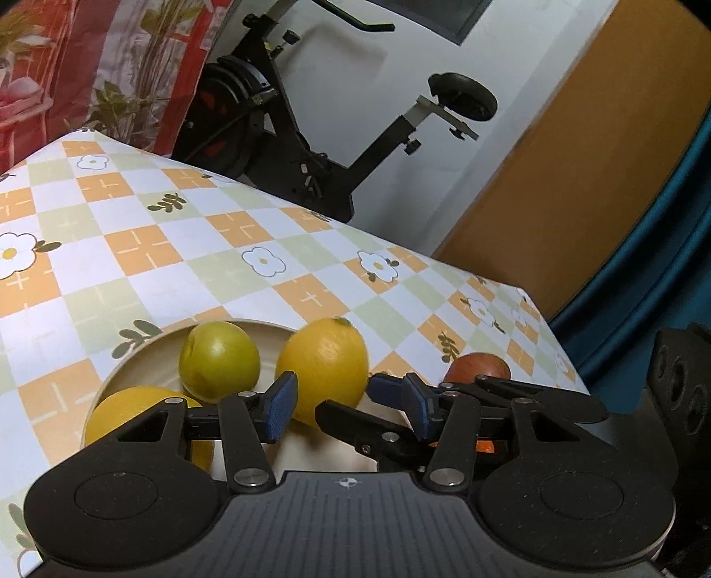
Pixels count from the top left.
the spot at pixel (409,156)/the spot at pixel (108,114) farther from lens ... The spot at pixel (409,156).
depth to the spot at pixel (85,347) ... 6.1 inches.
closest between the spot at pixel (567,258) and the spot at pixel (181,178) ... The spot at pixel (181,178).
